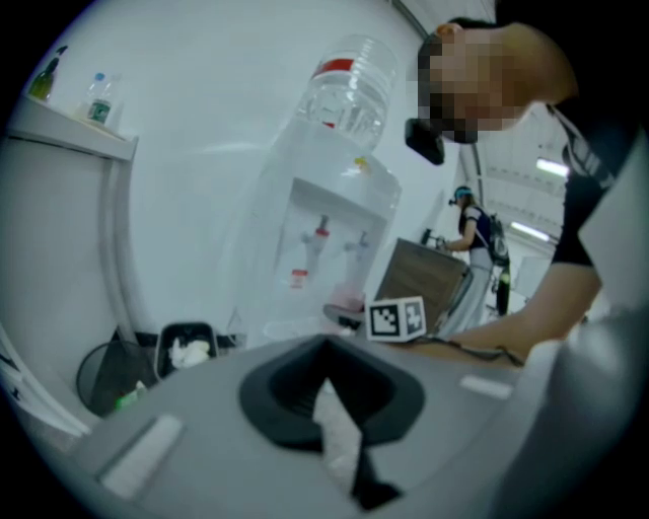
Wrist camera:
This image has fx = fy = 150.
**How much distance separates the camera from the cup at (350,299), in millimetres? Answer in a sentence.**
The cup at (350,299) is at a depth of 382 mm.

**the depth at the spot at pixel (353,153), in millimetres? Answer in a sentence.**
The scene depth at the spot at pixel (353,153) is 240 mm.

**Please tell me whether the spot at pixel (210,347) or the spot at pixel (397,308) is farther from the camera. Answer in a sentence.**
From the camera's viewpoint, the farther of the spot at pixel (210,347) and the spot at pixel (397,308) is the spot at pixel (210,347).

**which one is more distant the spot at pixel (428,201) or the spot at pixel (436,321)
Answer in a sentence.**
Given the spot at pixel (428,201) and the spot at pixel (436,321), the farther one from the lens is the spot at pixel (428,201).

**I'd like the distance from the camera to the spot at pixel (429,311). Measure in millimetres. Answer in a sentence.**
The spot at pixel (429,311) has a depth from the camera of 815 mm.

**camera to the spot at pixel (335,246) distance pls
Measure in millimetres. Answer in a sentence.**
The distance between the lens and the spot at pixel (335,246) is 335 mm.

